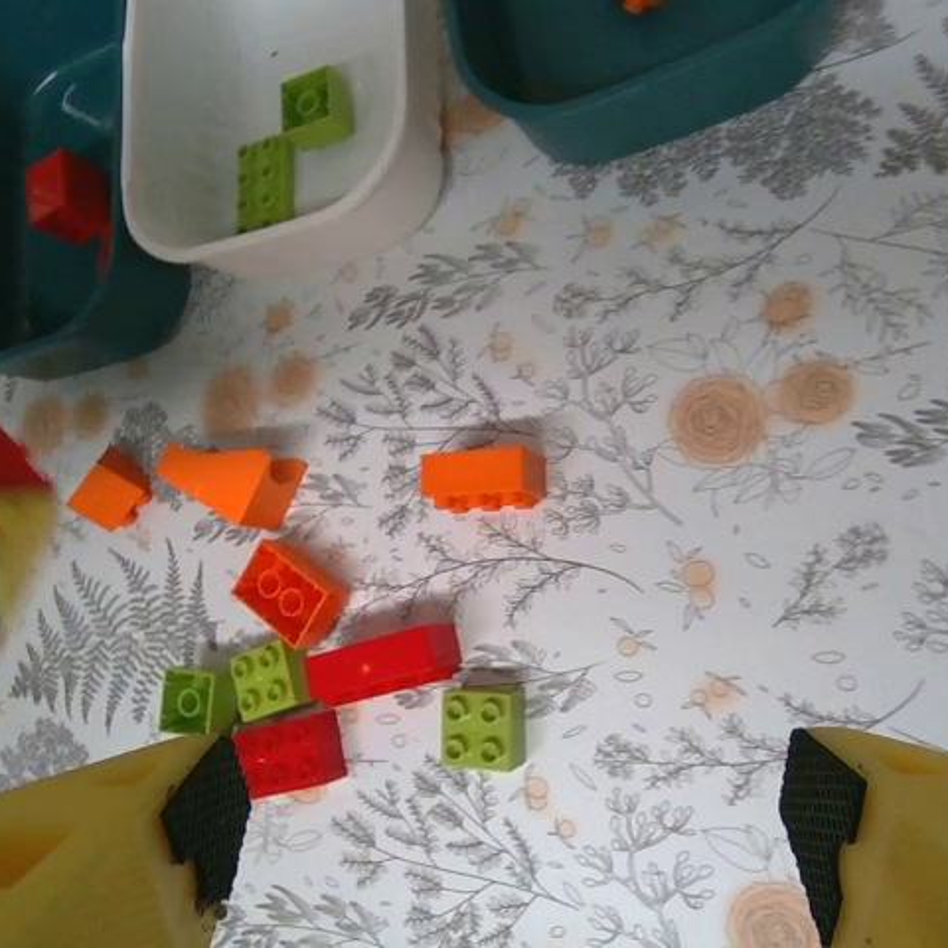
(1) Cropping steadily from the left border, which object starts losing pixels first: the small orange lego at (111, 488) or the loose legos?
Solution: the small orange lego
(2) If the loose legos is pushed straight away from the small orange lego at (111, 488), which way does the loose legos slide in the image, left or right?
Solution: right
